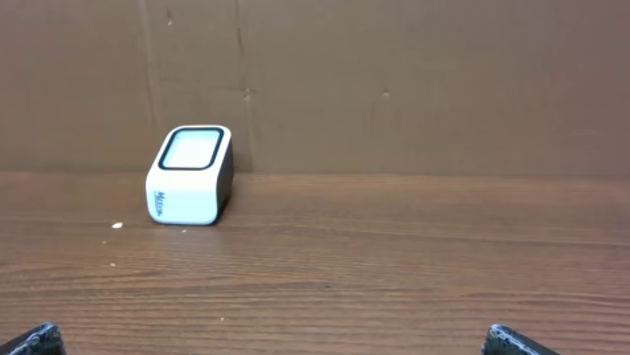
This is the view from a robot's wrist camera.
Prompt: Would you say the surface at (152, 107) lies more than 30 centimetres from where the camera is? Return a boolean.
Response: True

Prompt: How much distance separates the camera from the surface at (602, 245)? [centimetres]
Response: 46.5 centimetres.

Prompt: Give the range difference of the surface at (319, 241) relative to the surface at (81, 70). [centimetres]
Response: -15.1 centimetres.

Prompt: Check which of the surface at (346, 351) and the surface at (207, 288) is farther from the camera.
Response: The surface at (207, 288).

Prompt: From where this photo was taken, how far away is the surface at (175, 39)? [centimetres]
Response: 59.9 centimetres.

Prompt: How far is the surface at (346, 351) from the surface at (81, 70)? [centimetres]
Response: 56.9 centimetres.

